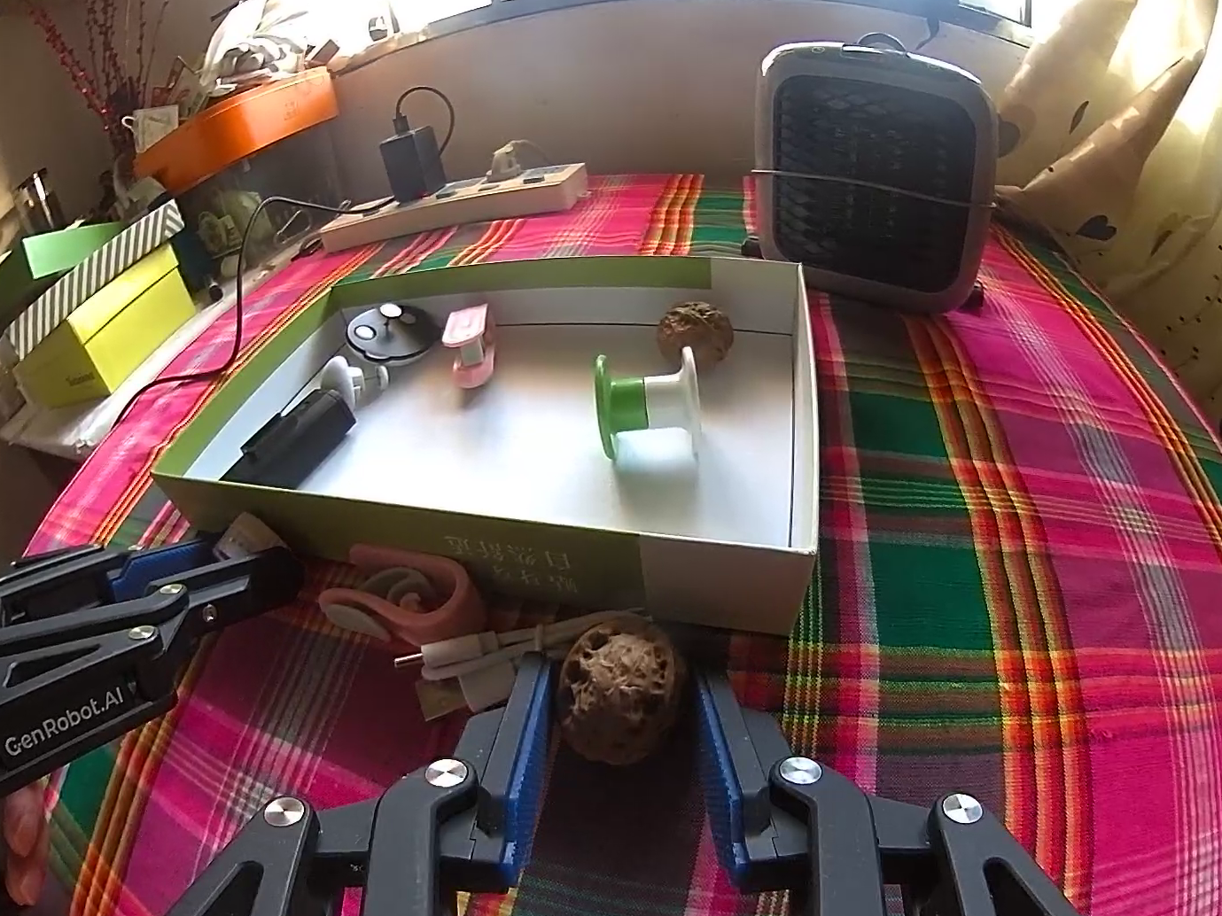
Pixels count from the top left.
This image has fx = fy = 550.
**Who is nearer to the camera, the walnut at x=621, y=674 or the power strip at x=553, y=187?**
walnut

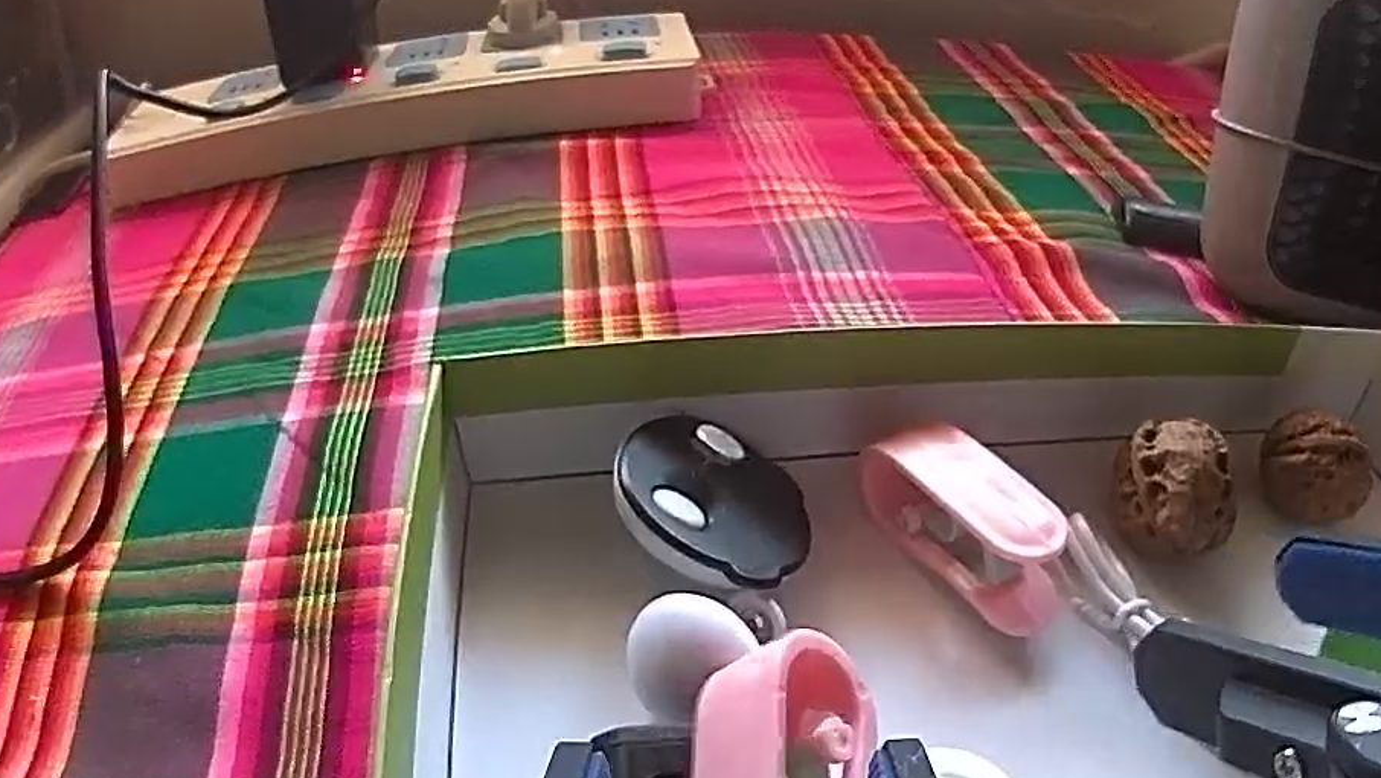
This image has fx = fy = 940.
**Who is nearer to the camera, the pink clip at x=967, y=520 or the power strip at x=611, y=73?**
pink clip

